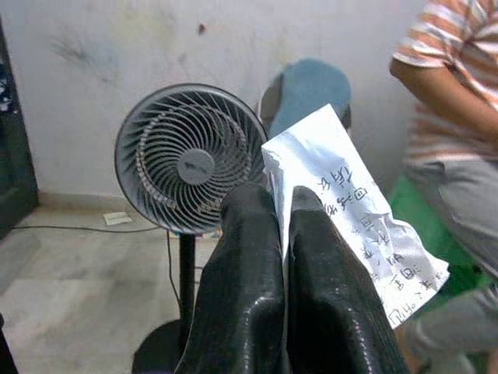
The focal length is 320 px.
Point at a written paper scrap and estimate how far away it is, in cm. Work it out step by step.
Pixel: (355, 223)
Opposite edges: (272, 137), (407, 318)
Size in pixels = √((407 - 272)² + (318 - 137)²) = 226 px
Real size ≈ 7.6 cm
Depth = focal length × real size / size in pixels = 320 × 7.6 / 226 = 10.8 cm
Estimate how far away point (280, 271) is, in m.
0.061
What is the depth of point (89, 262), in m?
1.166
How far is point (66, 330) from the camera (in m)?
0.919
